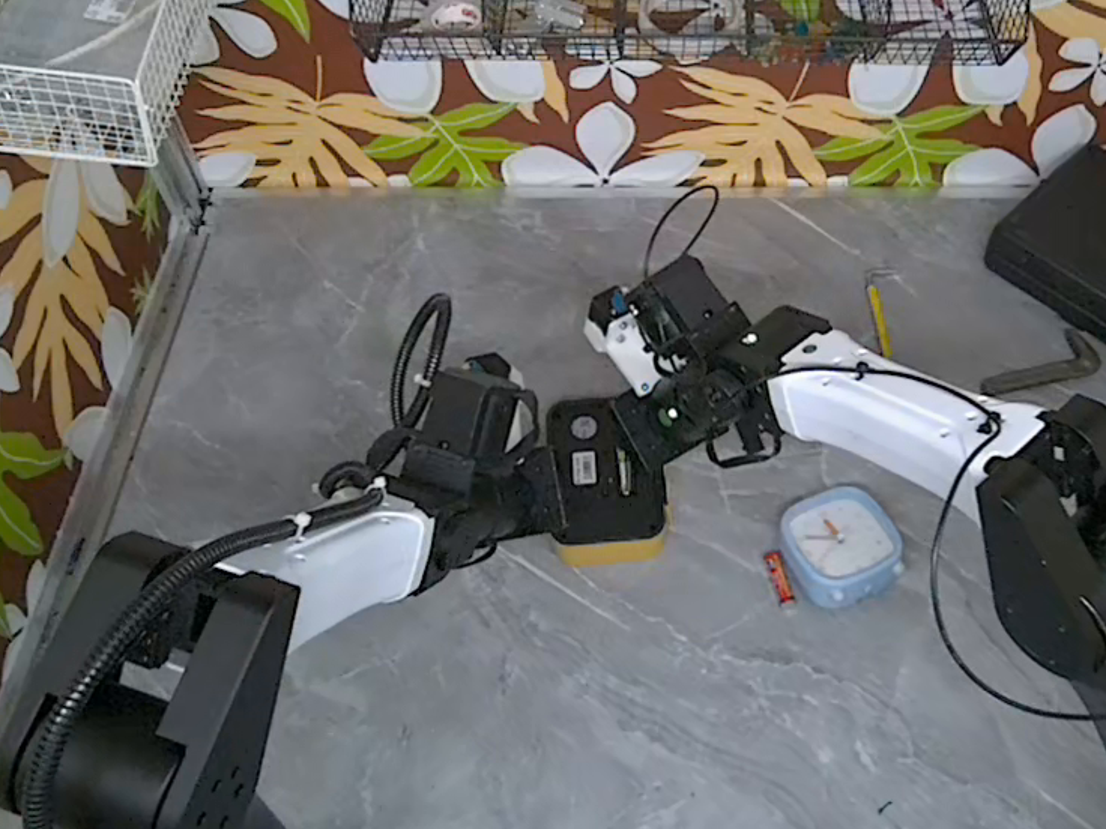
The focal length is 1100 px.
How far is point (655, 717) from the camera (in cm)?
87.3
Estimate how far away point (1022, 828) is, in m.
0.821
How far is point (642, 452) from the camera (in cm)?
87.6
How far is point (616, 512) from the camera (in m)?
0.953
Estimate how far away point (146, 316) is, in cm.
118.5
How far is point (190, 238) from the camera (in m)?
1.243
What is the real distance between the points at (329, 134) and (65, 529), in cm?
47.6
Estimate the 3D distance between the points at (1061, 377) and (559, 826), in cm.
62.3
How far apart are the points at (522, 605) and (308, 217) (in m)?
0.536
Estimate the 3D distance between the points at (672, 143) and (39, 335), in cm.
65.4
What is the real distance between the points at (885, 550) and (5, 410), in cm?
74.6
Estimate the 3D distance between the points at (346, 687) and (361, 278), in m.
0.433
